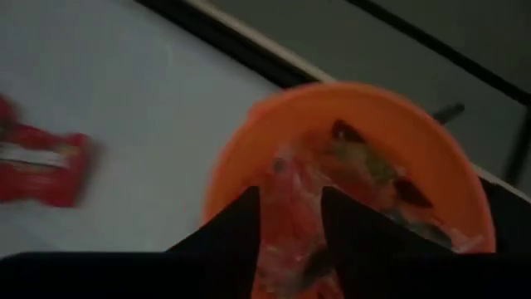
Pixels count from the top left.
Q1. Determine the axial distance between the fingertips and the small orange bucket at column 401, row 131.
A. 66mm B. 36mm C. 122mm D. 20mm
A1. A

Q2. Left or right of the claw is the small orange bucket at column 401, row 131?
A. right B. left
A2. A

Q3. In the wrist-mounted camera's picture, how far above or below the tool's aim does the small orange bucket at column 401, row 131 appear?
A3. 8mm up

